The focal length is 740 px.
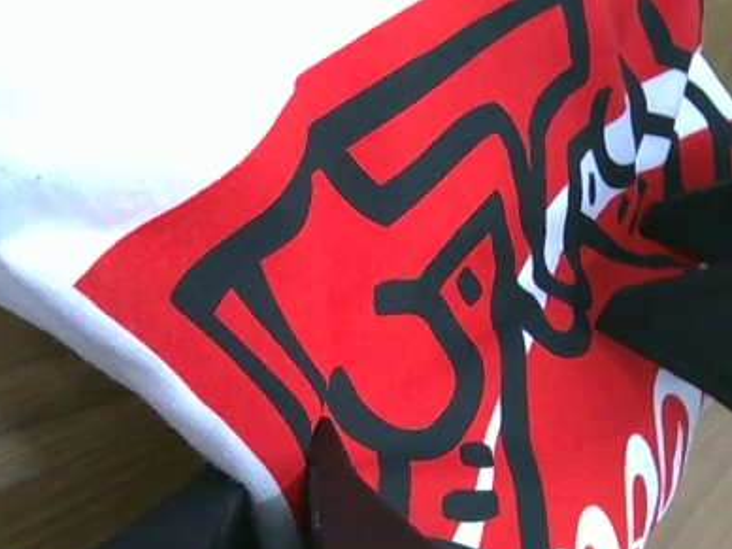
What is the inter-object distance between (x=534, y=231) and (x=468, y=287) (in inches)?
1.15

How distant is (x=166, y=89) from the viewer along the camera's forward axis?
0.450 ft

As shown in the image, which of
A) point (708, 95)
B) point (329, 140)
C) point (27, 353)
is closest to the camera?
point (27, 353)

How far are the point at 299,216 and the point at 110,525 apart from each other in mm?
71

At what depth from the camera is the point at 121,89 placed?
0.432 feet

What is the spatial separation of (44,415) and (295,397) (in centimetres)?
4.7

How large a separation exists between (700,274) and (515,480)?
0.062 meters

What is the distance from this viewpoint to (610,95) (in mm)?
224

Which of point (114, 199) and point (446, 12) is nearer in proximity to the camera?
point (114, 199)

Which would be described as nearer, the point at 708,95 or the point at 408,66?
the point at 408,66

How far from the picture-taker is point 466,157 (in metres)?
0.180

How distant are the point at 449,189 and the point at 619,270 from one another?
0.242 feet

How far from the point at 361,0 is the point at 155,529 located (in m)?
0.127

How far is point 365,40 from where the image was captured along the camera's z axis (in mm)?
168

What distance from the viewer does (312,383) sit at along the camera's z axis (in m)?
0.142

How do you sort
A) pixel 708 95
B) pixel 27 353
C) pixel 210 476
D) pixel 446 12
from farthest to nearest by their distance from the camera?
pixel 708 95 → pixel 446 12 → pixel 27 353 → pixel 210 476

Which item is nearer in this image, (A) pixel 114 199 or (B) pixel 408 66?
(A) pixel 114 199

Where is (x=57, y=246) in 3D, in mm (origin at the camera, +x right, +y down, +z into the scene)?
(-48, -4, 113)

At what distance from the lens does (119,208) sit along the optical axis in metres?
0.121

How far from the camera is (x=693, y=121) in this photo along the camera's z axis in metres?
0.261

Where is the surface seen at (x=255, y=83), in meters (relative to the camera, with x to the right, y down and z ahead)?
(-0.022, -0.038, 0.150)

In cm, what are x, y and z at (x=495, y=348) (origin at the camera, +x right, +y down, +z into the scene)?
(3.1, 1.8, 18.0)

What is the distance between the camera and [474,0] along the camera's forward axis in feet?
0.616
